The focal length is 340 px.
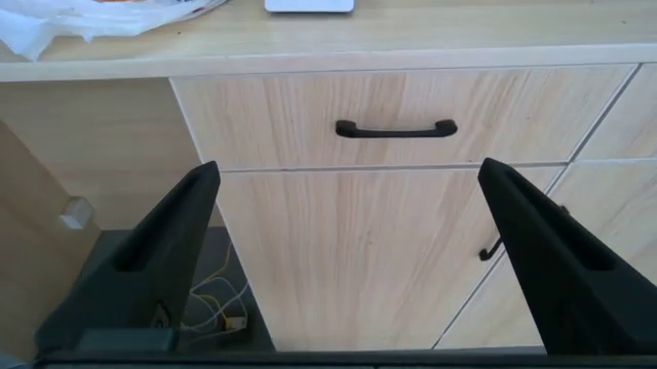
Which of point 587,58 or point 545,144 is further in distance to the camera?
point 545,144

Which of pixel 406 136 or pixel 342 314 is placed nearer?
pixel 406 136

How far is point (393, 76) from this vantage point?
0.31m

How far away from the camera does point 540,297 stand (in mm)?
88

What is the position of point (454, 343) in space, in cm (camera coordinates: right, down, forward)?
(39.1, 48.9, 100.4)

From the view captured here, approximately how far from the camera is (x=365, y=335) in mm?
919

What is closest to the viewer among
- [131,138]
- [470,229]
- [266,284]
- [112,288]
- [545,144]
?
[112,288]

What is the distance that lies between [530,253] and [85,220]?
4.960 ft

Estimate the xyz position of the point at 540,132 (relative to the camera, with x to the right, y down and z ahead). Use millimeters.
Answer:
(245, -57, 377)

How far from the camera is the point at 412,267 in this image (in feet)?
2.00

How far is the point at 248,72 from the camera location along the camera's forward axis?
12.35 inches

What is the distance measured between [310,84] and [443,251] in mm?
399

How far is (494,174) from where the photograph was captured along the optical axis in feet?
0.39

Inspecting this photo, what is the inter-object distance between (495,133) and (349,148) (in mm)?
164

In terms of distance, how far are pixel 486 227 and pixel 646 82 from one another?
26.3cm

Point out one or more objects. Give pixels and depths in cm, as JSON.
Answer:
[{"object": "drawer handle", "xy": [395, 129], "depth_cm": 35.8}]

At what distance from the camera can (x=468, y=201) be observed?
0.47 meters

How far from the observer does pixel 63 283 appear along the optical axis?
1.18m
